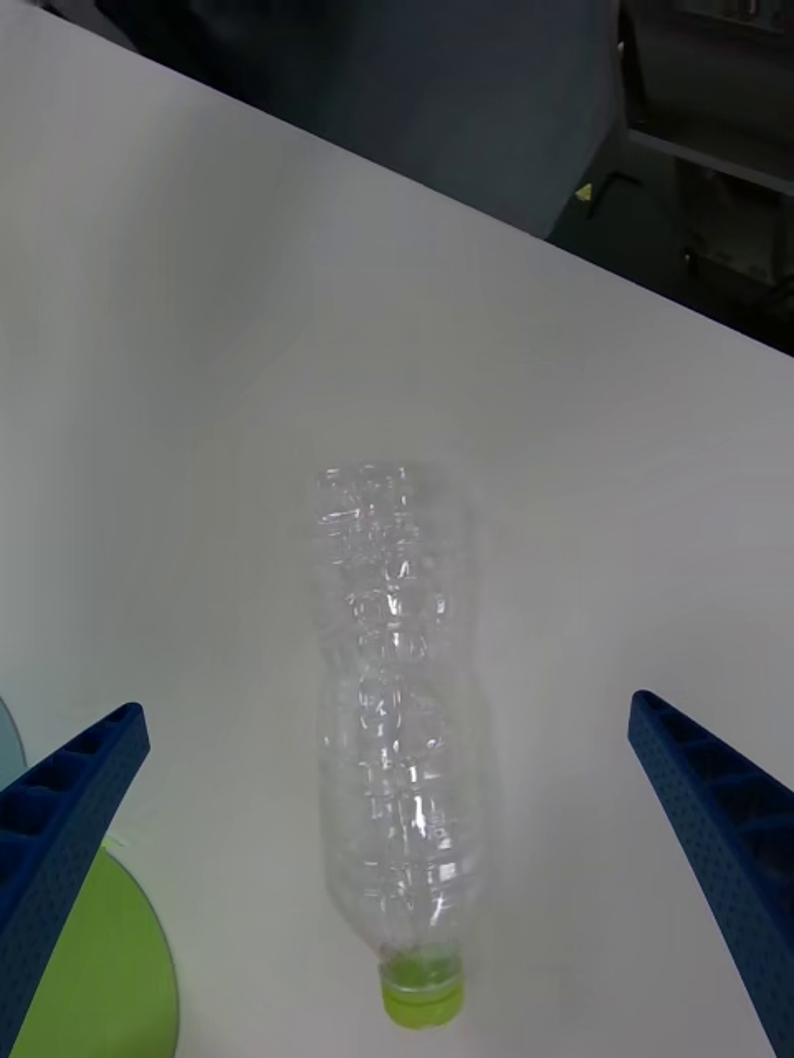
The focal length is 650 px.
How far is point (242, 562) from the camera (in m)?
0.328
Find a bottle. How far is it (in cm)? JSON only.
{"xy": [399, 728], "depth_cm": 28.3}
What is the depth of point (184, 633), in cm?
34.9
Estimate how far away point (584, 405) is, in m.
0.237
